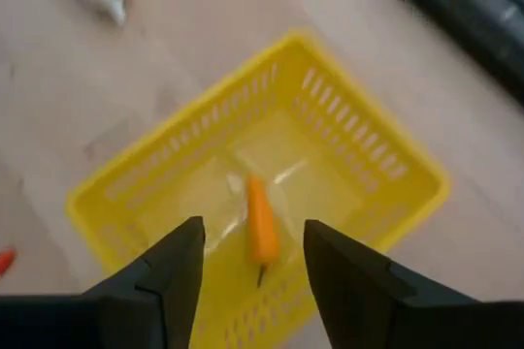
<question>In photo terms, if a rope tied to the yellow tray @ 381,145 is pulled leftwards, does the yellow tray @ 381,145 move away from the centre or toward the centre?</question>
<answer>toward the centre</answer>
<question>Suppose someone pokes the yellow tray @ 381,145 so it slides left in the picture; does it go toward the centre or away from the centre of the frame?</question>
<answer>toward the centre</answer>
